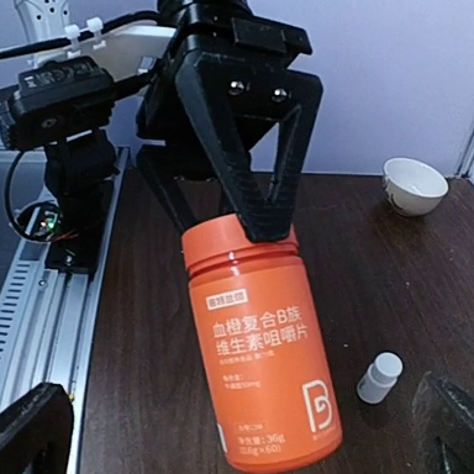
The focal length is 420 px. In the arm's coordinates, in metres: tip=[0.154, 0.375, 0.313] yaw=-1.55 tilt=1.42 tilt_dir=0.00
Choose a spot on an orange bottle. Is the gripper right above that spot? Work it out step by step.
Orange bottle: pixel (259, 332)
Spot straight below the gripper: below the image
Offset right in the image ≈ 0.011 m
Offset up in the image ≈ 0.052 m
Image right, in the arm's axes = (cos(yaw), sin(yaw)) = (cos(-1.55), sin(-1.55)) = (0.021, -1.000)
Image up, in the arm's axes = (-sin(yaw), cos(yaw)) = (1.000, 0.021)
Move = offset right · image right + offset up · image up = 0.011 · (0.021, -1.000) + 0.052 · (1.000, 0.021) = (0.052, -0.010) m
Goal = tip + move = (0.154, 0.375) + (0.052, -0.010) = (0.206, 0.365) m
Length of the move = √(0.052² + (-0.010)²) = 0.053 m
Lined up (within 0.02 m)? 0.053 ≥ 0.02, so no
